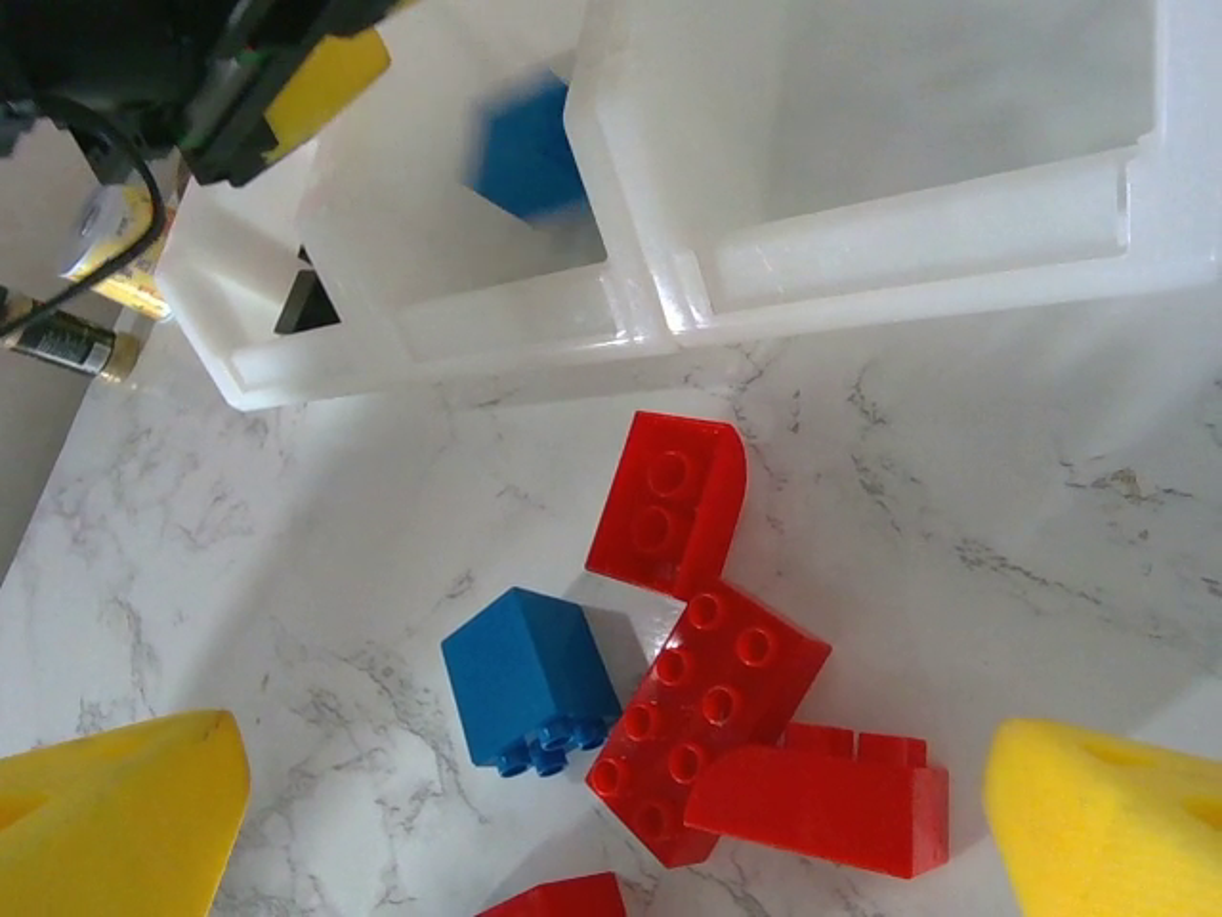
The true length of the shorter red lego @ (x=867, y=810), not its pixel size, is 5.0 centimeters.
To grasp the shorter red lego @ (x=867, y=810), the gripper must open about 2.6 centimeters.
